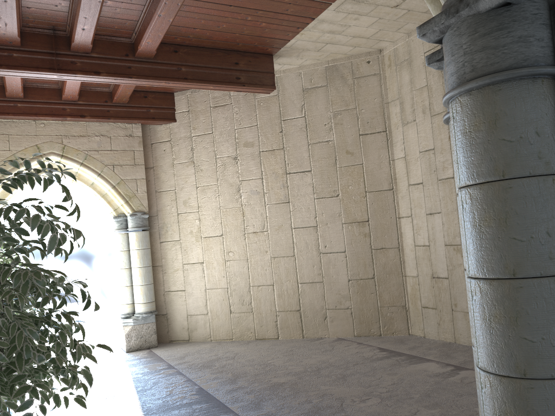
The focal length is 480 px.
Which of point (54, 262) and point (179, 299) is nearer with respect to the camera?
point (179, 299)

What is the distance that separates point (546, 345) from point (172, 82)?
4.53 metres

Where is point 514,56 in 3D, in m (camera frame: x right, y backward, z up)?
(0.55, -1.11, 0.40)

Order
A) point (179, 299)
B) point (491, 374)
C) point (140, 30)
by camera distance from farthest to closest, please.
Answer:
point (179, 299) > point (140, 30) > point (491, 374)

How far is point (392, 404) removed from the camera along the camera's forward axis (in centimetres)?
333

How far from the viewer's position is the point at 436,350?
471 cm

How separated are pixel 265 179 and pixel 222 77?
1.40 m

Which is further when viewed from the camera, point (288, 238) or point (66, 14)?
point (288, 238)

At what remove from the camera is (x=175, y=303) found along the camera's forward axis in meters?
6.43

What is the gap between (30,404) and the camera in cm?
156

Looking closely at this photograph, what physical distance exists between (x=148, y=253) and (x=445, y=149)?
3.83 m

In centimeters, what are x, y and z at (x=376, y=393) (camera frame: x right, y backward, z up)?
(74, -361, -123)

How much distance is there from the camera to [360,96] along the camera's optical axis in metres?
5.68

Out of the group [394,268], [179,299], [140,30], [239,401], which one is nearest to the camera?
[239,401]

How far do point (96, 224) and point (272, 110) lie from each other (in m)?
3.65

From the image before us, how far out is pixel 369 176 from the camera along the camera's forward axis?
223 inches

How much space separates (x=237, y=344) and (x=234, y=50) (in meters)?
3.44

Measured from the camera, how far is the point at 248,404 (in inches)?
142

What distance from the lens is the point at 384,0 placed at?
4440 millimetres

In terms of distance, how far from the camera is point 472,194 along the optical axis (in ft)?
3.89

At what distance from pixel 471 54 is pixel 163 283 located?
580 centimetres

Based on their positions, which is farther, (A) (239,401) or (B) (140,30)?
(B) (140,30)

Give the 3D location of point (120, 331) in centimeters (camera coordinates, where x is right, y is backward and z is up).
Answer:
(-208, -635, -134)
